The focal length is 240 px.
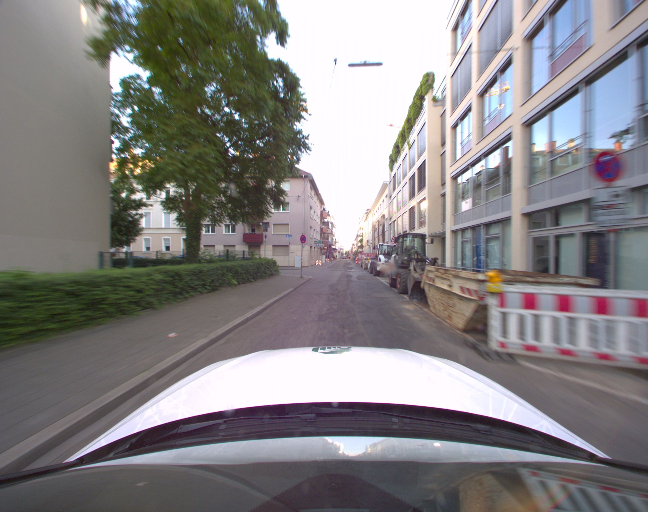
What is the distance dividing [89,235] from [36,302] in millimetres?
8135

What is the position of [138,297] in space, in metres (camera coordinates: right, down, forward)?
(-4.63, 1.02, 5.89)

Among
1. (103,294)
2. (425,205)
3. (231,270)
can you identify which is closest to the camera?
(103,294)

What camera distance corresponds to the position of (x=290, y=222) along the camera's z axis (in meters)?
31.0

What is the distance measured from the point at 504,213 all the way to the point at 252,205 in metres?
12.6

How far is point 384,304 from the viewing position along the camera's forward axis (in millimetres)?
7090

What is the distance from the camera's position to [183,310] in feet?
20.1

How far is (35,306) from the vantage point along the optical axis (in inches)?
157

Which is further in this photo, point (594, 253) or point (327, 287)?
point (327, 287)

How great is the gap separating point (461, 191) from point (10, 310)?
56.5ft

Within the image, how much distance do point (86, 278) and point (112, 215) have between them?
10241mm

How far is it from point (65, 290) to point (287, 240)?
88.0ft

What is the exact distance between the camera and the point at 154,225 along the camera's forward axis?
32.3 meters

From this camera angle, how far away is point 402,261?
1121 centimetres

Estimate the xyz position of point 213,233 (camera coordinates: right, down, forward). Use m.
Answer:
(-15.19, -2.73, 31.88)

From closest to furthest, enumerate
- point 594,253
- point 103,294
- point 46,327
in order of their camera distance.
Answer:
1. point 46,327
2. point 103,294
3. point 594,253

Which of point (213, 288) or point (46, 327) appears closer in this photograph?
point (46, 327)

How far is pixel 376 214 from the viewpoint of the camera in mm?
56922

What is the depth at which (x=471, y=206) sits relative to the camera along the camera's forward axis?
43.0 ft

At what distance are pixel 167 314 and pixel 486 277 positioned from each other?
685cm

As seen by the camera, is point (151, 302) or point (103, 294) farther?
point (151, 302)

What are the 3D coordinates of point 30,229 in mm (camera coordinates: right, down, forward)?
(-9074, -766, 7386)

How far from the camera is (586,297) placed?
3.38 metres
